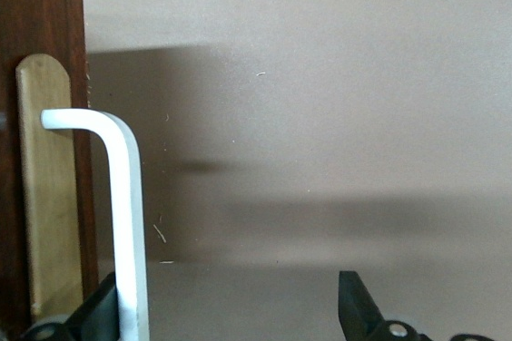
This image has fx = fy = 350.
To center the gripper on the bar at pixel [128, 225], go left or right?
Left, judging by the image.
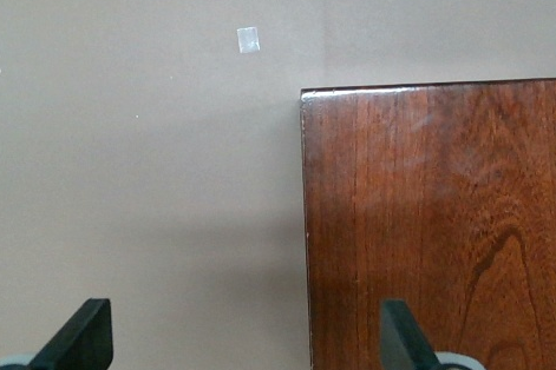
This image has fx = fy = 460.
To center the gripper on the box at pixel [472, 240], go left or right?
Right, judging by the image.
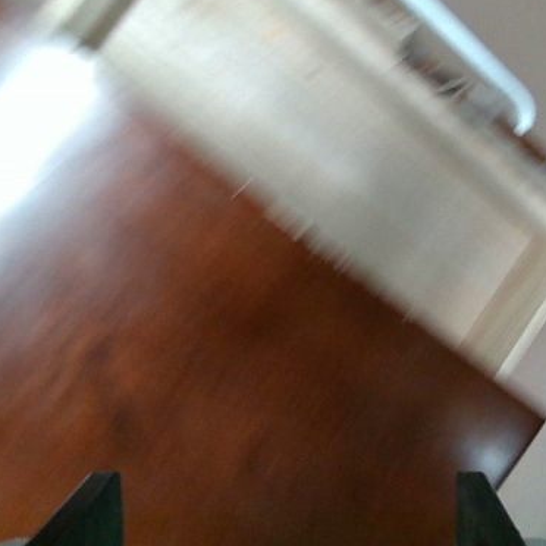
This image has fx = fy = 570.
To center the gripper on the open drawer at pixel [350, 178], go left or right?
Right, judging by the image.
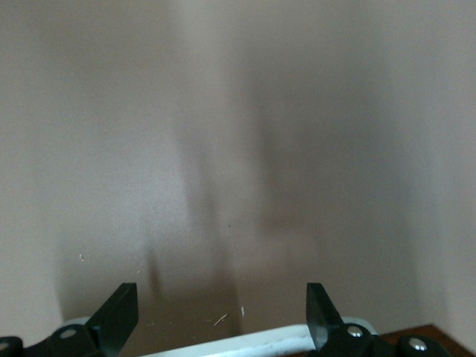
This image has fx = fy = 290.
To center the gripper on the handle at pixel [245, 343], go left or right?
Right, judging by the image.
